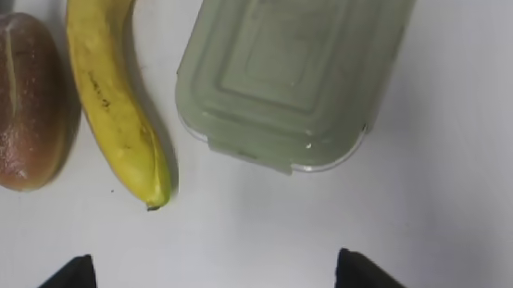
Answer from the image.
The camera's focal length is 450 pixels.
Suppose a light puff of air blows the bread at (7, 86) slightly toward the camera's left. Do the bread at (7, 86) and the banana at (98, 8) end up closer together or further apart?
Further apart

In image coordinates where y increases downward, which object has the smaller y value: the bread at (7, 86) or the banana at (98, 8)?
The banana

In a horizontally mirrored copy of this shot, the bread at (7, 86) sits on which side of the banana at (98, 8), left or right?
Right

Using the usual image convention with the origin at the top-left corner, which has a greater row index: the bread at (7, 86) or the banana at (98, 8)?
The bread

